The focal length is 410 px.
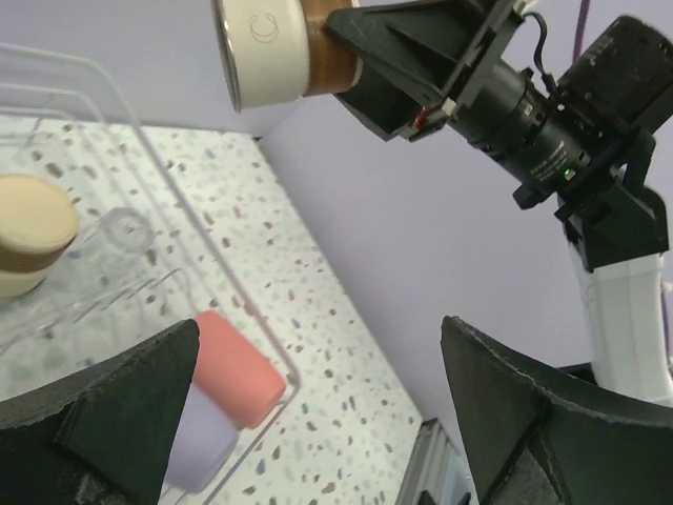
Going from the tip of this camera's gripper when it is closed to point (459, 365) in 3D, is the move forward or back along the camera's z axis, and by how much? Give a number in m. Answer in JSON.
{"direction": "back", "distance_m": 0.021}

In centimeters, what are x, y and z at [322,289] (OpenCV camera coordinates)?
(-4.1, 6.6, 79.4)

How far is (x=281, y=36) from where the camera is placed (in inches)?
9.09

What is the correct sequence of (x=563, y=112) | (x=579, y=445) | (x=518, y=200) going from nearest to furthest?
(x=579, y=445)
(x=563, y=112)
(x=518, y=200)

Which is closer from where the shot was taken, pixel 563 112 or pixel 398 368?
pixel 563 112

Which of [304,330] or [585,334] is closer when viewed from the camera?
[304,330]

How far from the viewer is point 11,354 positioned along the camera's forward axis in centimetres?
33.8

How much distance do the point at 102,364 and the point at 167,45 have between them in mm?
514

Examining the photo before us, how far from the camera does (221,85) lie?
0.65 m

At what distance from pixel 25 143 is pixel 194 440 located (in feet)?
1.23

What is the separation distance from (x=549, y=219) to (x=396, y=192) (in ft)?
0.95

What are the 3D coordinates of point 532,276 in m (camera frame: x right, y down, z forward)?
(0.358, 0.038, 0.772)

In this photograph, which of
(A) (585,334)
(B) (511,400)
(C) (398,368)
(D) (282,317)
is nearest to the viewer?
(B) (511,400)

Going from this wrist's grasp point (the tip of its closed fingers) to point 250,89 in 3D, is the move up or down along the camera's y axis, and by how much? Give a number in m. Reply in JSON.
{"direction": "up", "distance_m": 0.123}

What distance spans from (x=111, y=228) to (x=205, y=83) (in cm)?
34.1

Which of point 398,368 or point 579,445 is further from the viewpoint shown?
point 398,368

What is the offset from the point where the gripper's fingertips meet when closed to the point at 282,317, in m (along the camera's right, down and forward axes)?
(-0.089, 0.073, 0.505)

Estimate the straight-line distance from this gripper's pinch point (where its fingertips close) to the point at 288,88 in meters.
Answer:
0.17

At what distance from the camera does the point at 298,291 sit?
2.371ft

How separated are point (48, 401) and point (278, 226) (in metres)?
0.70

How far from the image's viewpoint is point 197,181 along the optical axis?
0.65 meters

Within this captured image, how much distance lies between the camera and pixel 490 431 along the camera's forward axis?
0.336 ft

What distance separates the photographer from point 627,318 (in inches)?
13.93

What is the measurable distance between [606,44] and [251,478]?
522mm

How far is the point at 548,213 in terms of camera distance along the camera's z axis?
742 millimetres

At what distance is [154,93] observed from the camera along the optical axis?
56.5 centimetres

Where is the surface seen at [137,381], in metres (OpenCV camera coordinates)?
(-0.051, 0.031, 0.101)
